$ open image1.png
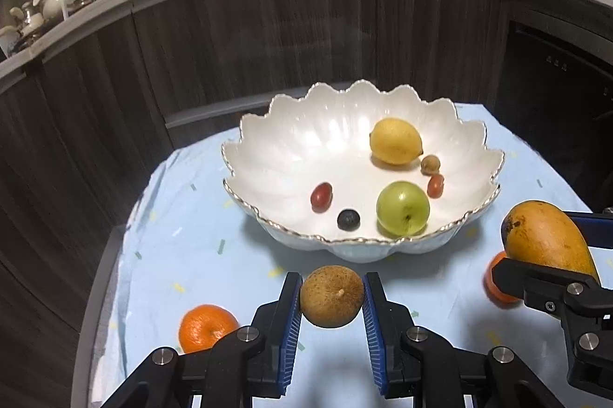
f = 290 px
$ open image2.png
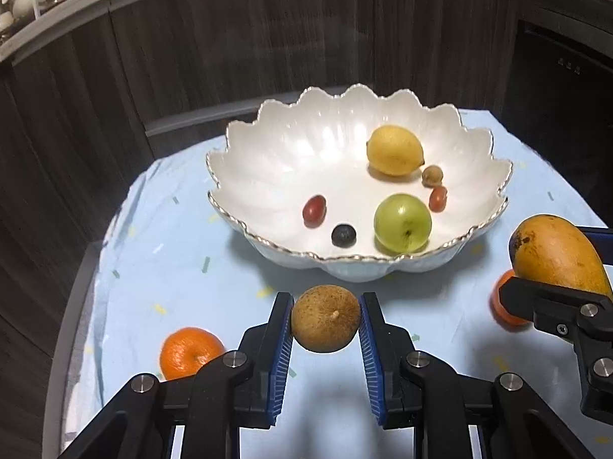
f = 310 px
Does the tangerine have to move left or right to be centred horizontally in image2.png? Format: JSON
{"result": "right"}
